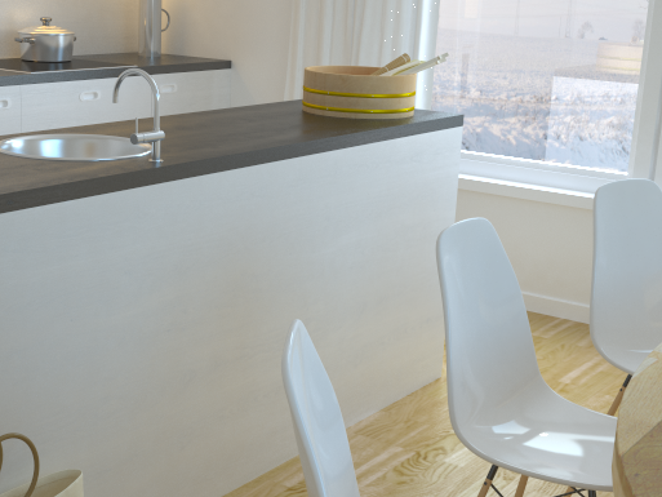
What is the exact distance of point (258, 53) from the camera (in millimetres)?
5627

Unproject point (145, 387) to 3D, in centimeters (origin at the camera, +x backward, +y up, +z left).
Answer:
(-275, -34, 45)

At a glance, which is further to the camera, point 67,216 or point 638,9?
point 638,9

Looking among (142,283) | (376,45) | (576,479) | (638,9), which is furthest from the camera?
(376,45)

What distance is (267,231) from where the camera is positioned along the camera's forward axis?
10.1 feet

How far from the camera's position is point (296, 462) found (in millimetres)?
3365

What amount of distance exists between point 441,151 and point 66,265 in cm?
173

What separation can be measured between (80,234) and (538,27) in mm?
2984

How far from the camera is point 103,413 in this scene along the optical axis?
2.64 m

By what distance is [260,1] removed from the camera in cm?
557

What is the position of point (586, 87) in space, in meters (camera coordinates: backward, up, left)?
(-4.86, 0.67, -1.06)

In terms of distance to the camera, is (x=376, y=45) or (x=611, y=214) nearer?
(x=611, y=214)

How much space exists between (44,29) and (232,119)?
1963mm

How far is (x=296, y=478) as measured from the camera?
3261 millimetres

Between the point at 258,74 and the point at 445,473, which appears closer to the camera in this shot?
the point at 445,473

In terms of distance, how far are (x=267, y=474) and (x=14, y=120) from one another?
2.08 meters

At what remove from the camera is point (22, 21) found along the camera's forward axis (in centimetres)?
529

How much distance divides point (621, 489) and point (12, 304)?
128 centimetres

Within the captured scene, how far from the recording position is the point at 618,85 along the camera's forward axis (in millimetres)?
4791

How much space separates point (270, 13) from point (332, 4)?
0.41 m

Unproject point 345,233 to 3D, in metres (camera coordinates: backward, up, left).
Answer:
(-3.42, 0.05, -0.04)

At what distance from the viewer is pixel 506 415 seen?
255 cm

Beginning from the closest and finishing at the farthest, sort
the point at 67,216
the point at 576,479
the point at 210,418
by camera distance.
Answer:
the point at 576,479 < the point at 67,216 < the point at 210,418
